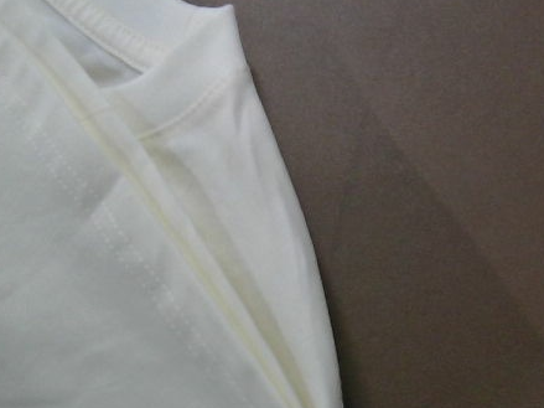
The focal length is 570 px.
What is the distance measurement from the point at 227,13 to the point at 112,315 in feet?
0.384

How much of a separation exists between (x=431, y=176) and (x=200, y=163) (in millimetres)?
81

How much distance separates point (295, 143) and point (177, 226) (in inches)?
2.02

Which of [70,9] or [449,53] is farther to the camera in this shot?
[70,9]

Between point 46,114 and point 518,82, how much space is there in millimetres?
169

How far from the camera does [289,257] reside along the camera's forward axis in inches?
7.68

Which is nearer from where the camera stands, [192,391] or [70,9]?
[192,391]

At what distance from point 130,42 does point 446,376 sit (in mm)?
163

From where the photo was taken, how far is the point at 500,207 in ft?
0.622

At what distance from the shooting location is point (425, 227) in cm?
19.3

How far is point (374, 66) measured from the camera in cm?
20.1

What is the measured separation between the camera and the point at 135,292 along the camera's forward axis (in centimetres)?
20.6

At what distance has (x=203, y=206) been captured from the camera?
0.205 metres

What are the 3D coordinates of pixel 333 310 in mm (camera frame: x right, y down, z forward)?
(21, 37, 195)

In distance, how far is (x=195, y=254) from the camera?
0.202 metres

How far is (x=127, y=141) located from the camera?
0.691 feet

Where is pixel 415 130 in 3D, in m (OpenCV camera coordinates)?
(0.049, -0.025, 0.196)

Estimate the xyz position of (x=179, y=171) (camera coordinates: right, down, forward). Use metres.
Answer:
(-0.033, -0.012, 0.207)

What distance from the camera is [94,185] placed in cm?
21.1

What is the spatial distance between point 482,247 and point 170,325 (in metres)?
0.111
